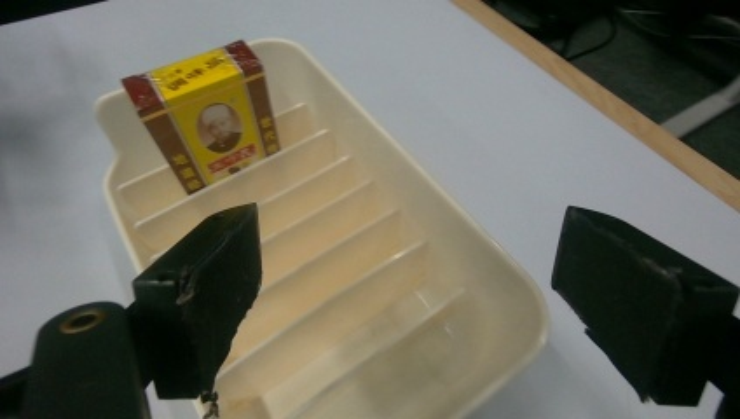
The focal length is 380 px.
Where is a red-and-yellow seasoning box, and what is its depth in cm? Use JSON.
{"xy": [199, 98], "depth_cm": 17.0}
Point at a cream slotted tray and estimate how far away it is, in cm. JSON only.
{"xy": [342, 350], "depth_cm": 22.6}
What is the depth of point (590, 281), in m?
0.081
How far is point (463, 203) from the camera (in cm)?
29.4
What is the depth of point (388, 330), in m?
0.233
